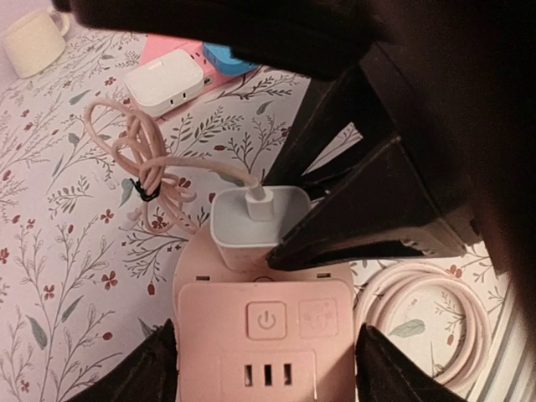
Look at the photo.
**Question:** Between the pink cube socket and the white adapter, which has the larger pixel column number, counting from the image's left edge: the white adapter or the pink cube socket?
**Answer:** The pink cube socket

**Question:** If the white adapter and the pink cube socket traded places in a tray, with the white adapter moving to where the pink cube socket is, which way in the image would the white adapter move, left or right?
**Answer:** Right

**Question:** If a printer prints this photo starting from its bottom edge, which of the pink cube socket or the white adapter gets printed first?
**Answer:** The pink cube socket

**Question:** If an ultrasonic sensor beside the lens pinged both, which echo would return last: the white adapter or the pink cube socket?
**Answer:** The white adapter

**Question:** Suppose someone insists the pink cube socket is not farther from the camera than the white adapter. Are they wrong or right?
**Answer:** Right

